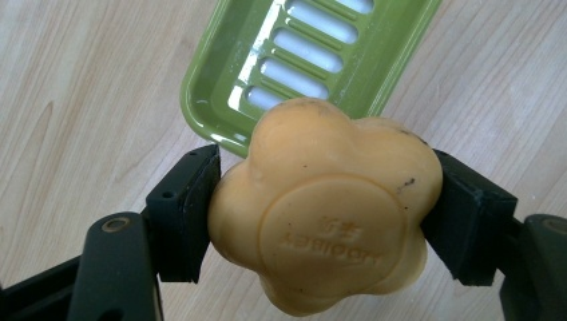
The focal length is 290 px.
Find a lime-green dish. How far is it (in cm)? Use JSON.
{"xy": [284, 50], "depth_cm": 16.1}
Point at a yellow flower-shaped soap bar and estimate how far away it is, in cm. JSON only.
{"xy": [321, 203], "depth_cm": 6.1}
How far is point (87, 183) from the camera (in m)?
0.186
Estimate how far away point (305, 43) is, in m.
0.160
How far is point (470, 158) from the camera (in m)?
0.173
